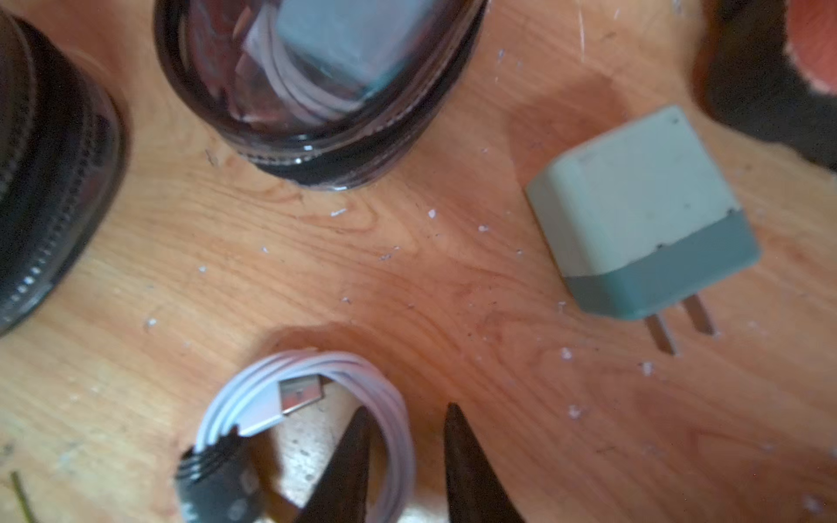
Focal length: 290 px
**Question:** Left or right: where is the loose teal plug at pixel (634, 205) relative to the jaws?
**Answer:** Right.

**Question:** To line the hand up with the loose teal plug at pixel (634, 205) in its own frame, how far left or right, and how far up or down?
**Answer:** 6.8 cm right and 6.1 cm up.

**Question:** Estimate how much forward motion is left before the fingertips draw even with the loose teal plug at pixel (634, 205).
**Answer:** ~2.5 cm.

